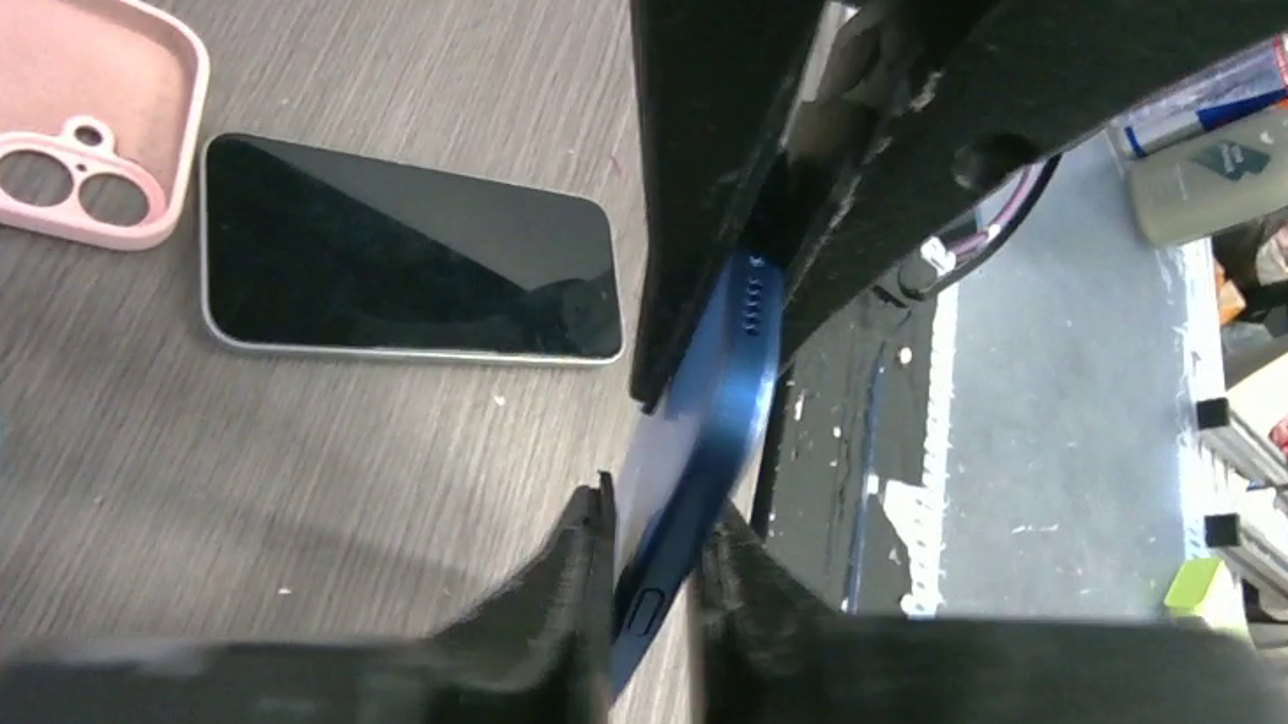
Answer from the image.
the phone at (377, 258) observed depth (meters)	0.255
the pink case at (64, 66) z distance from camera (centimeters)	21.5
